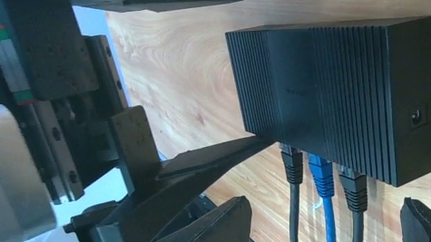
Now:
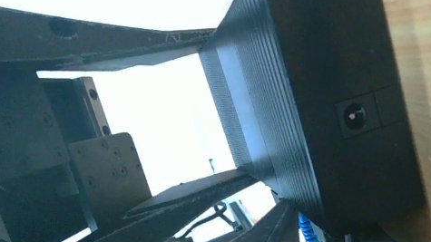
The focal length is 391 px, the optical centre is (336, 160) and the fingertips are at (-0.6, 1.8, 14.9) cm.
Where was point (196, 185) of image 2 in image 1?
[209, 153]
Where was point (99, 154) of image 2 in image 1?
[129, 125]
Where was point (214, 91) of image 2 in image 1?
[243, 64]
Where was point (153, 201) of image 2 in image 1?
[176, 166]
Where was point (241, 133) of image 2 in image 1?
[275, 107]
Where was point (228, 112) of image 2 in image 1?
[257, 86]
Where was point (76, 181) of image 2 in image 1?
[117, 148]
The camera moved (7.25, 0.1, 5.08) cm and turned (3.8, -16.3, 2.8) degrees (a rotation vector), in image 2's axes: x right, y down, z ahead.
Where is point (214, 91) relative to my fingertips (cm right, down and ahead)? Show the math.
Match in image 1: (243, 64)
Lens distortion: small
With the camera's turn undone = (243, 64) rotated by (-3.8, 16.3, -2.8) degrees = (353, 95)
Disparity in x = 353 - 214 = 139 px
Pixels from centre = 353 - 336 = 17 px
Depth = (focal length * move right - pixels from centre * move ahead) / disparity = (391 * 7.25 - 17 * 5.08) / 139 = (2834.75 - 86.36) / 139 = 2748.39 / 139 = 19.8 cm
Right of the camera = (x - centre x) * depth / focal length = (214 - 336) * 19.8 / 391 = -6.2 cm
Down from the camera = (y - centre y) * depth / focal length = (91 - 160) * 19.8 / 391 = -3.5 cm
From the fingertips = (right, down, depth) - fingertips = (-6.2, -3.5, 19.8) - (-0.6, 1.8, 14.9) = (-5.6, -5.3, 4.9) cm
If I closed now, would that point be between the fingertips? no
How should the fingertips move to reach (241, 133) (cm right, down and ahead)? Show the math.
Match in image 1: (275, 107)
Lens distortion: small
With the camera's turn undone = (275, 107) rotated by (-3.8, 16.3, -2.8) degrees = (385, 134)
Disparity in x = 385 - 241 = 144 px
Pixels from centre = 385 - 336 = 49 px
Depth = (focal length * move right - pixels from centre * move ahead) / disparity = (391 * 7.25 - 49 * 5.08) / 144 = (2834.75 - 248.92) / 144 = 2585.83 / 144 = 18.0 cm
Right of the camera = (x - centre x) * depth / focal length = (241 - 336) * 18.0 / 391 = -4.4 cm
Down from the camera = (y - centre y) * depth / focal length = (133 - 160) * 18.0 / 391 = -1.2 cm
From the fingertips = (right, down, depth) - fingertips = (-4.4, -1.2, 18.0) - (-0.6, 1.8, 14.9) = (-3.8, -3.0, 3.1) cm
If I closed now, would that point be between the fingertips? no
